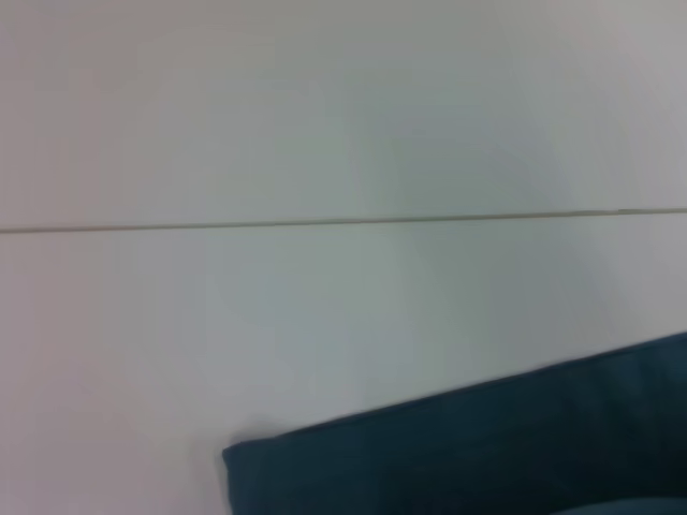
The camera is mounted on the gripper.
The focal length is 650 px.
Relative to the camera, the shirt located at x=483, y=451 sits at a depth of 27.4 centimeters.
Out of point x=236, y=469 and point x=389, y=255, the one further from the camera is point x=389, y=255.
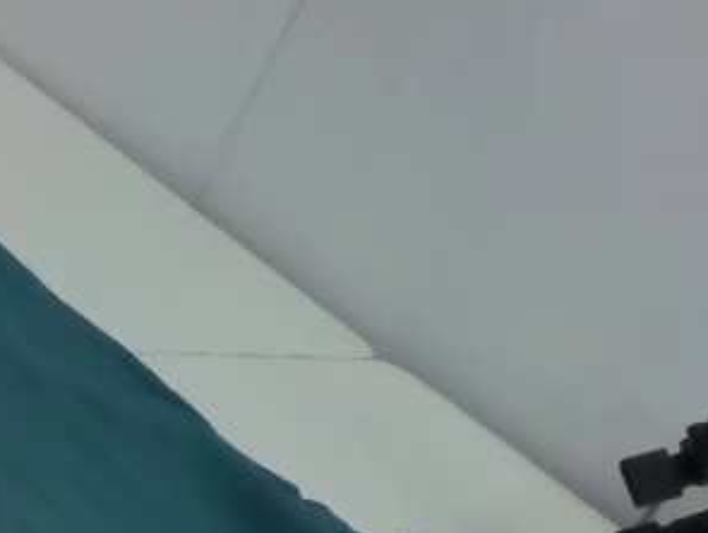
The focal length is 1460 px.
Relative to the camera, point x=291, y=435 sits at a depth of 70.5 centimeters.
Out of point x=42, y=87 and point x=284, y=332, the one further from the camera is point x=42, y=87.
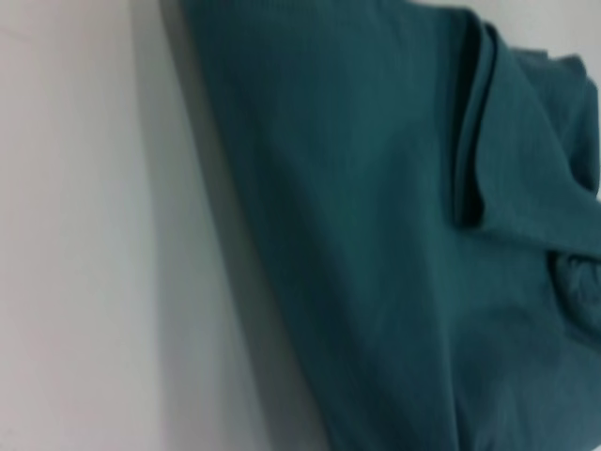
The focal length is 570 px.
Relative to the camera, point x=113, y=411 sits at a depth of 16.8 centimeters.
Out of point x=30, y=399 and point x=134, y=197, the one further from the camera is point x=134, y=197.
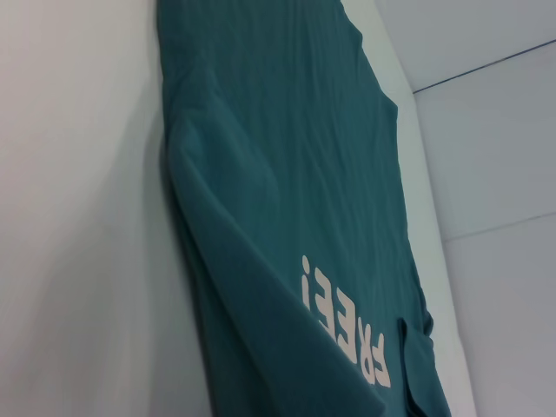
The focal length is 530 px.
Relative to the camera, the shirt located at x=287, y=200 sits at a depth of 36.0 centimeters.
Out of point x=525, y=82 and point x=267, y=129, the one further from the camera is point x=525, y=82.
